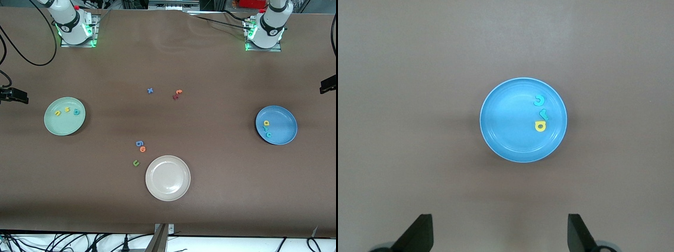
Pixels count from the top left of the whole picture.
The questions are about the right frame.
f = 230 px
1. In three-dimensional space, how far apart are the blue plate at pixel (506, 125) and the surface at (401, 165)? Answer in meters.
About 0.291 m.
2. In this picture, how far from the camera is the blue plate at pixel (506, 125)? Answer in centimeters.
About 54.3 cm.
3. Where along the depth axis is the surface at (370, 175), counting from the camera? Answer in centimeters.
About 60.3 cm.
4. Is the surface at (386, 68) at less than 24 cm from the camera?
No.
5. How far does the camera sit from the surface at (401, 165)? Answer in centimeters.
About 59.1 cm.
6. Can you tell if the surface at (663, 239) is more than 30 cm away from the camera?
Yes.
